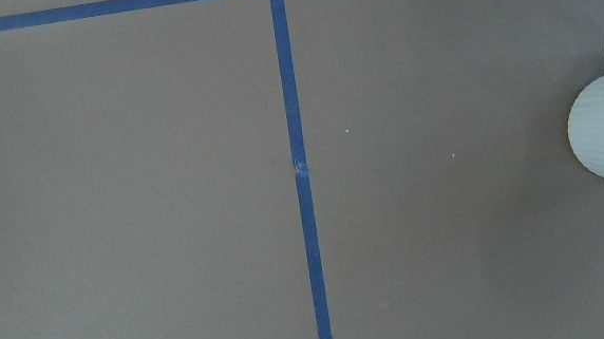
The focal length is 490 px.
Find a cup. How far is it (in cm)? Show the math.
Pixel: (590, 127)
Edge pixels: (587, 86), (587, 168)
Apparent size = 168 - 86 = 82 px
Physical size ≈ 5.9 cm
Distance from the camera = focal length × physical size / apparent size = 490 × 5.9 / 82 = 35.3 cm
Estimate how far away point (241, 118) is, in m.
0.358
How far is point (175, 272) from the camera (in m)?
0.365
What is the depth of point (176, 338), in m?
0.368
